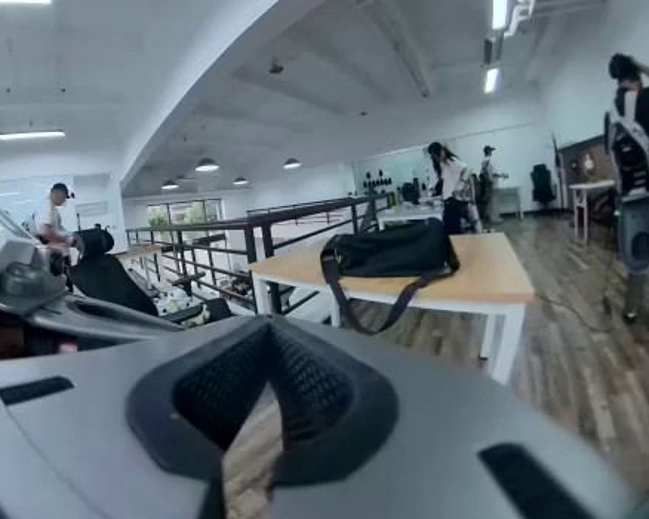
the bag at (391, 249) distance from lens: 0.82 metres
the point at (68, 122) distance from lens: 1.76 metres
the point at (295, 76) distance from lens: 3.35 metres
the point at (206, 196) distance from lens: 5.60 metres
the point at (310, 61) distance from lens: 2.95 metres
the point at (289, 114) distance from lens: 4.95 metres
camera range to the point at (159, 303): 1.14 metres
